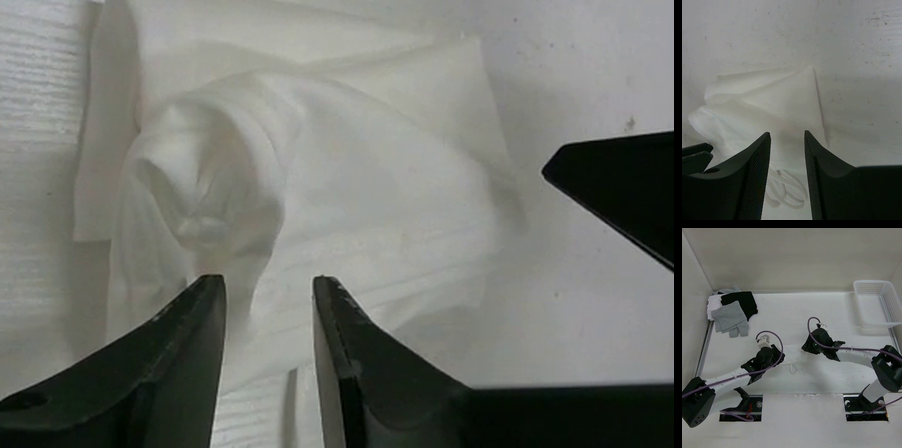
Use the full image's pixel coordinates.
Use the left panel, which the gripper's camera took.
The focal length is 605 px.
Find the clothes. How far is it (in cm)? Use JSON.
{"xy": [313, 169], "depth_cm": 17.7}
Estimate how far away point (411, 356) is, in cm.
9.4
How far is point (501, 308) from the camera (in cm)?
28.2
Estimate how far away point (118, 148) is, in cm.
17.6
